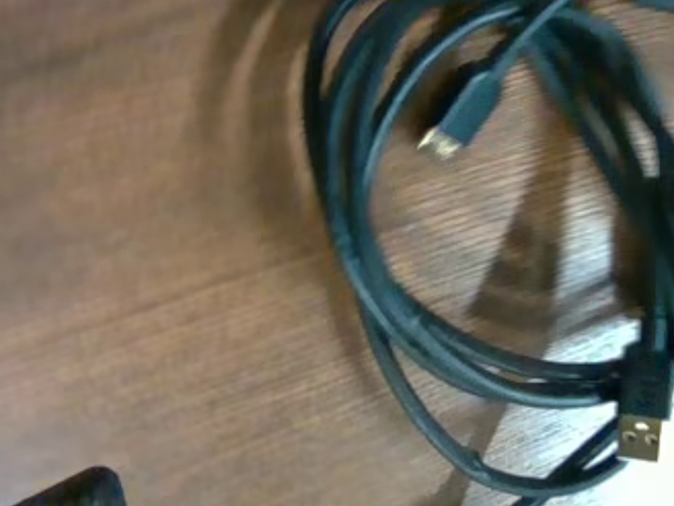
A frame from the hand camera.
the point at (239, 484) depth - 7.8in
sensor-to-point at (372, 498) distance - 8.0in
viewer distance to the point at (633, 260) - 8.2in
depth of the point at (249, 151) - 7.3in
the point at (157, 418) camera range - 7.5in
